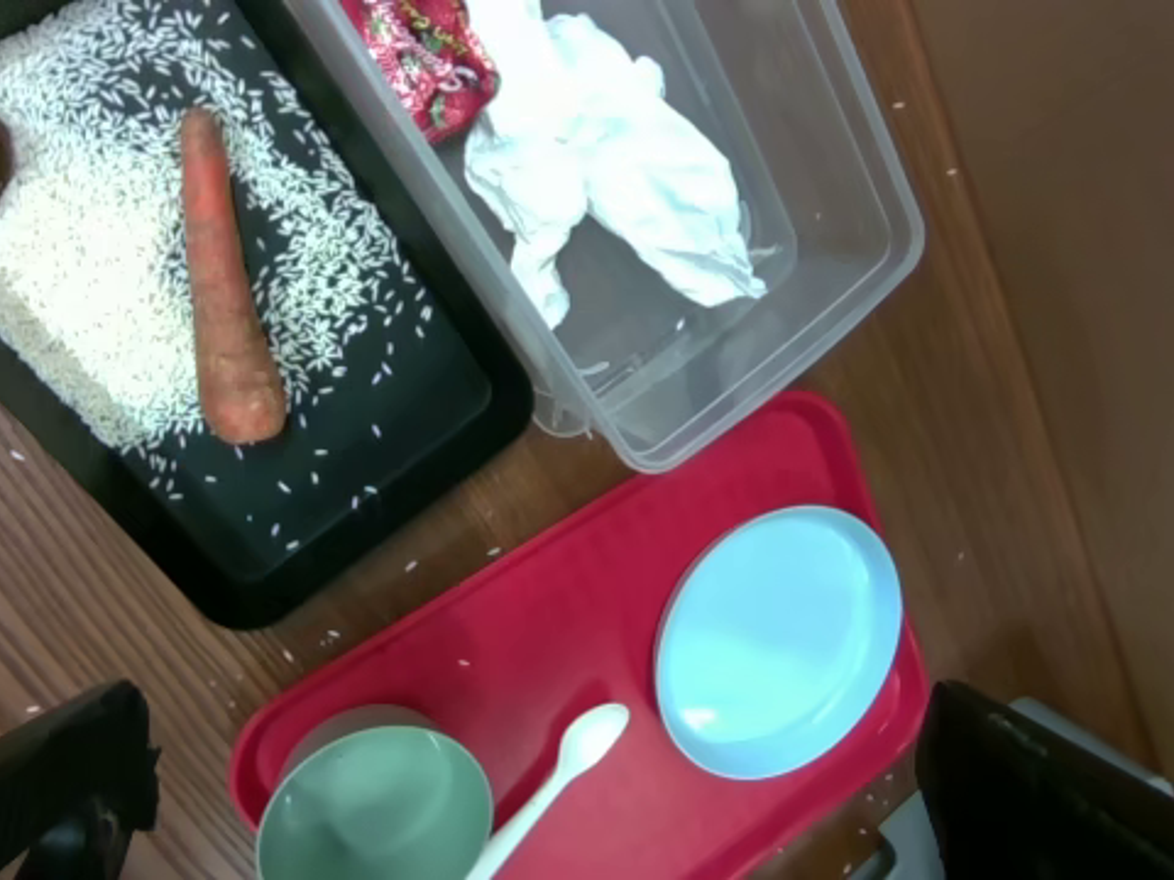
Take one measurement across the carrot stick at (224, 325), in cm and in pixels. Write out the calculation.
Real span ≈ 13.1 cm
Edge pixels: (181, 144), (253, 441)
Span in the image = √((253 − 181)² + (441 − 144)²) = 306 px
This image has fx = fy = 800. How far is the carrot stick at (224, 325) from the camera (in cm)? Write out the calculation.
Distance from the camera = focal length × real span / span in the image = 800 × 13.1 / 306 = 34.2 cm
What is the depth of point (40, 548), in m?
0.363
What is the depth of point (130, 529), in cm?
36.3
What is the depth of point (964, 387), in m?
0.538
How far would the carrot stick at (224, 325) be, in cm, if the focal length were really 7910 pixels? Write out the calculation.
Distance from the camera = focal length × real span / span in the image = 7910 × 13.1 / 306 = 338.6 cm
